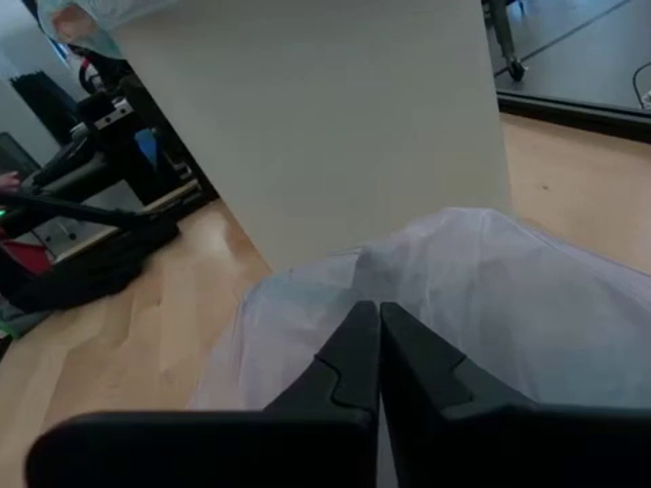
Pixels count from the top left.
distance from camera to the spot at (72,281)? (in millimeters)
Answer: 637 millimeters.
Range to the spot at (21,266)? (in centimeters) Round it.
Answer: 69 centimeters.
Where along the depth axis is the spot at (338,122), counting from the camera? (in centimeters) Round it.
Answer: 26 centimeters.
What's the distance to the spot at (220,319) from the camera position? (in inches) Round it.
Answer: 18 inches.
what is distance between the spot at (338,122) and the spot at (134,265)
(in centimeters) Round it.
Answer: 48 centimeters.
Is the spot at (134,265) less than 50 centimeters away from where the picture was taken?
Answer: No.
